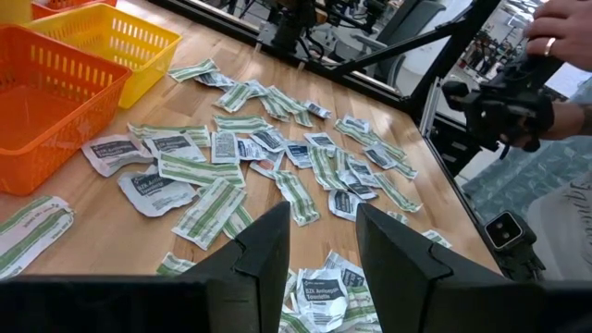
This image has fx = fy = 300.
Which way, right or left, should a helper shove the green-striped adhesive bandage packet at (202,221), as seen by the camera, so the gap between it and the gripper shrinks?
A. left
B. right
B
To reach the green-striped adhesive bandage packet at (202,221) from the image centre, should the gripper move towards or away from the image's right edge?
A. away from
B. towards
A
